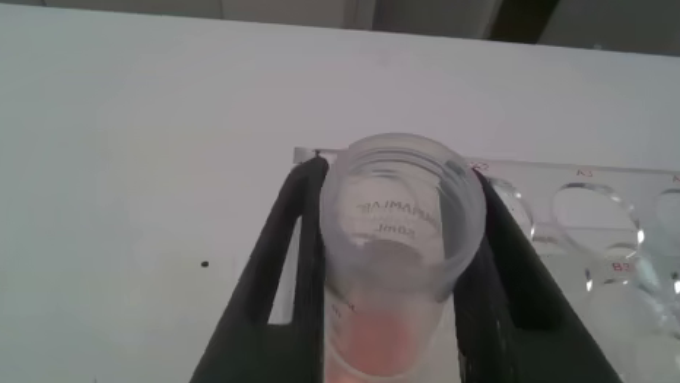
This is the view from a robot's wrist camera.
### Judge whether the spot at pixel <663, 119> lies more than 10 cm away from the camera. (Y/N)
Y

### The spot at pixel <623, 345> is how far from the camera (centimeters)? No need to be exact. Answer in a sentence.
The distance between the lens and the spot at pixel <623, 345> is 18 cm.

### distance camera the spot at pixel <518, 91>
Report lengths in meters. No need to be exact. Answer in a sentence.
From the viewpoint of this photo, the spot at pixel <518, 91> is 0.28 m away.

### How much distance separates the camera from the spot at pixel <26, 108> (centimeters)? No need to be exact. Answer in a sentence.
Looking through the camera, the spot at pixel <26, 108> is about 24 cm away.

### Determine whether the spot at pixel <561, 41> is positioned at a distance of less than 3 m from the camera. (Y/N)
Y

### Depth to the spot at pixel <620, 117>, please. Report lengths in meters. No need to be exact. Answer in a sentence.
In this image, the depth of the spot at pixel <620, 117> is roughly 0.28 m.

